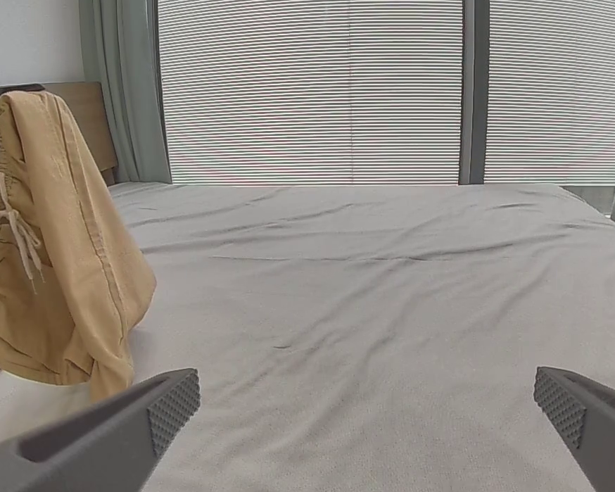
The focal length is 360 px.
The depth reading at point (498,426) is 380mm.
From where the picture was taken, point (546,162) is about 1315mm away.
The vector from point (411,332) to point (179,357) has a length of 372mm.
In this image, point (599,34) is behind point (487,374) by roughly 585mm.
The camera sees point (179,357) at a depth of 571mm.
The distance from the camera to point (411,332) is 578mm.
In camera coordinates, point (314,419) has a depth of 445mm.
